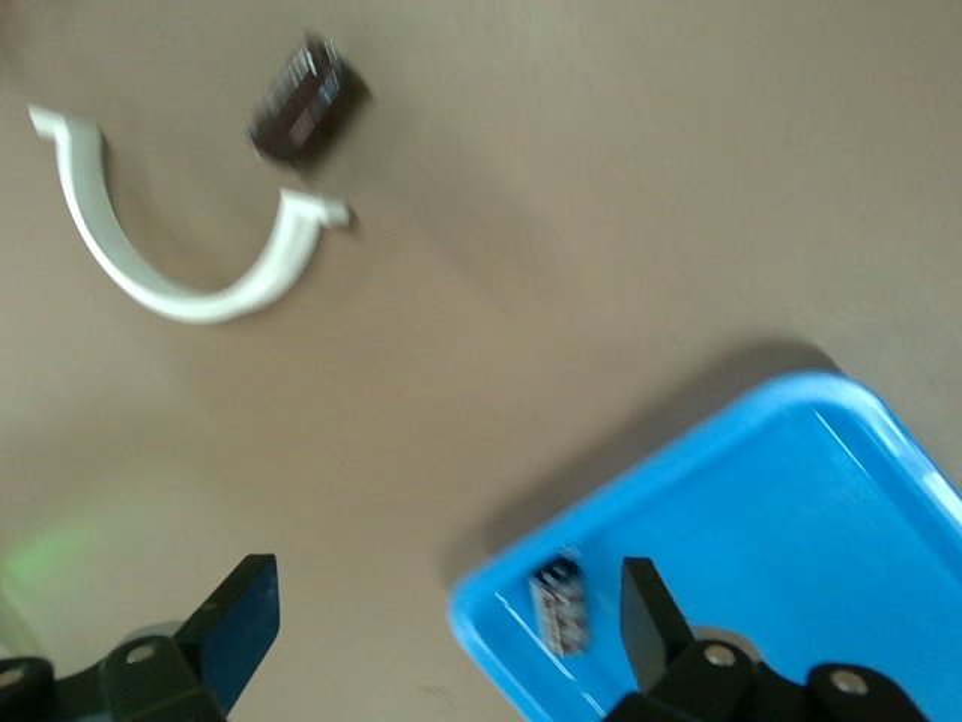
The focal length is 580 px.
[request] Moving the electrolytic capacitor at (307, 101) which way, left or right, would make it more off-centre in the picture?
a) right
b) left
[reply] b
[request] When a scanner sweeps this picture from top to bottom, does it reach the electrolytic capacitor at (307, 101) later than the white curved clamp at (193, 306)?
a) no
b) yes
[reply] a
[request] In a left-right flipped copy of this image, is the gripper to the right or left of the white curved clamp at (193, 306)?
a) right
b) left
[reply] b
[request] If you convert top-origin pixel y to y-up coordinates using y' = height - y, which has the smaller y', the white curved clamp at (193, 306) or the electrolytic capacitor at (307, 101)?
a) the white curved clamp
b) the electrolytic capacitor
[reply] a
